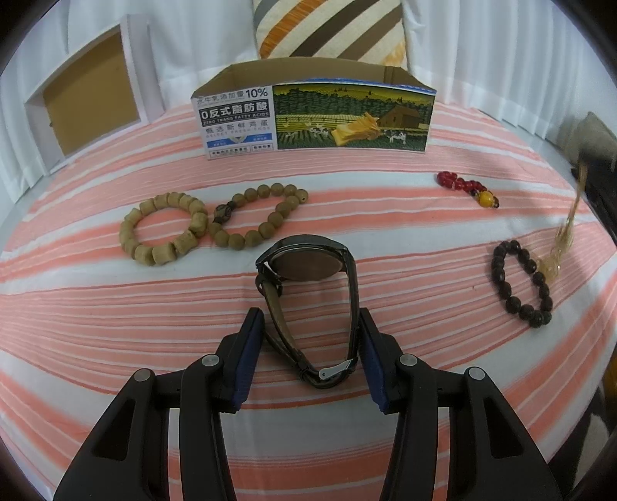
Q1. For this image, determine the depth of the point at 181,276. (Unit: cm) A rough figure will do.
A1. That's 14 cm.

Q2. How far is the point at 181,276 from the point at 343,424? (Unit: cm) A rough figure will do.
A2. 13 cm or so.

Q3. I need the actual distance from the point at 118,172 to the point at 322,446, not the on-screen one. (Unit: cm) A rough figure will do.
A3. About 40 cm.

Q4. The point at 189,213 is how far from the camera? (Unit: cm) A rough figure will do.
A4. Roughly 18 cm.

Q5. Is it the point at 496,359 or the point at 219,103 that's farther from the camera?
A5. It would be the point at 219,103.

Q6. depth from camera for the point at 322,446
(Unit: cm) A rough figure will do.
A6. It's roughly 8 cm from the lens.

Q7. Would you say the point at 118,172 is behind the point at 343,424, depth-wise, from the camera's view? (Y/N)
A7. Y.

